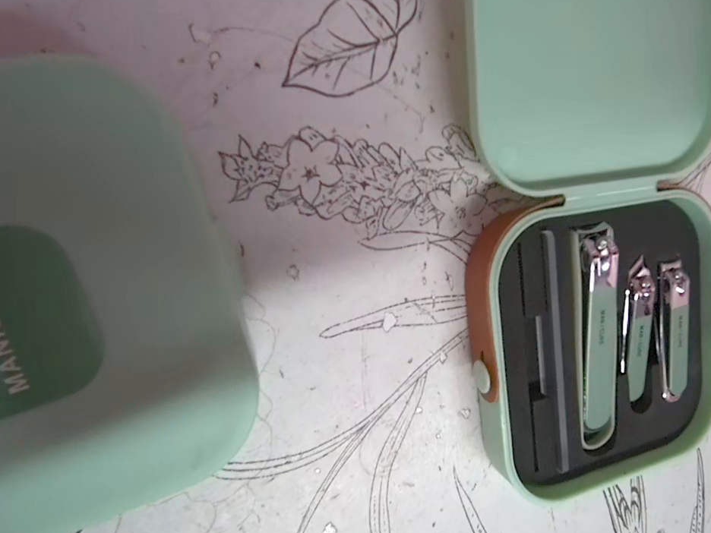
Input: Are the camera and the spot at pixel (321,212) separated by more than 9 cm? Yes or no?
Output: yes
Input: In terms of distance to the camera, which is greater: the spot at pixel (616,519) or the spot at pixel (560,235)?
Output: the spot at pixel (616,519)
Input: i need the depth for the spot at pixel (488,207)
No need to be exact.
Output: approximately 19 cm
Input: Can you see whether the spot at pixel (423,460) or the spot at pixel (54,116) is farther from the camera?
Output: the spot at pixel (423,460)
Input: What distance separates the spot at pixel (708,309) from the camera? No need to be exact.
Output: approximately 19 cm
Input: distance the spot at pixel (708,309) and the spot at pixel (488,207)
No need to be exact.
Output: approximately 11 cm
